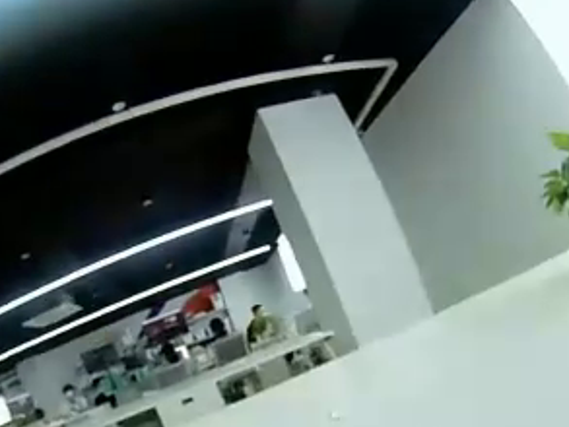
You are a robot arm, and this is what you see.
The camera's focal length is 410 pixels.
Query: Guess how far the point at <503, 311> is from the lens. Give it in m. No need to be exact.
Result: 0.83 m or so.
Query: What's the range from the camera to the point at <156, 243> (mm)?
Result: I'd estimate 4669 mm.
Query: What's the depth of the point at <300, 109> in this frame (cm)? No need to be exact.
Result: Roughly 358 cm.
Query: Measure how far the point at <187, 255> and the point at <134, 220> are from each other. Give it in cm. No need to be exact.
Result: I get 101 cm.
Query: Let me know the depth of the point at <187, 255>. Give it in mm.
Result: About 5142 mm from the camera.
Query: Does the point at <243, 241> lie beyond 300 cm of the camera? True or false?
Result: True.
